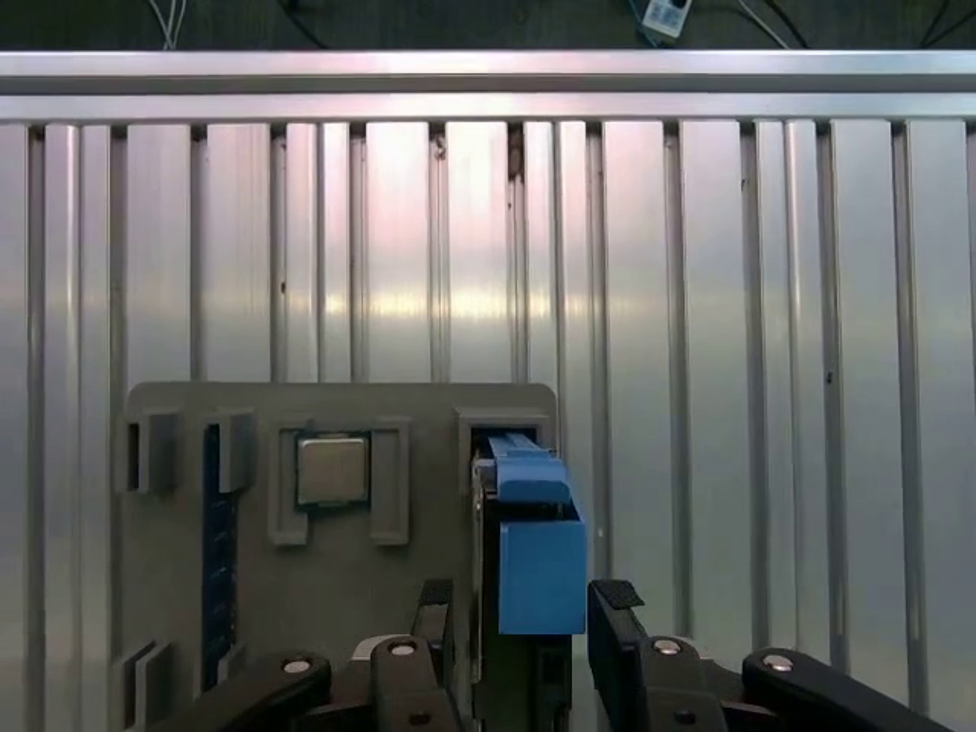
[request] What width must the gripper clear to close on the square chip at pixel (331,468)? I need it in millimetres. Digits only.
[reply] 32
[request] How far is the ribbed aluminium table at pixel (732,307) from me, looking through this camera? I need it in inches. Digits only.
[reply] 12.1
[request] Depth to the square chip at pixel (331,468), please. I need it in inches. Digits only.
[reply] 11.1
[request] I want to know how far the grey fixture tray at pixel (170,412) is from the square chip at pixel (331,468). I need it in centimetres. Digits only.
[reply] 8.2
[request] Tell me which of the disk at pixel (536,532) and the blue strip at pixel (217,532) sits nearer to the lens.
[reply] disk
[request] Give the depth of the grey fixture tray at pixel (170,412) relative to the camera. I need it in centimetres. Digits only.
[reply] 28.4
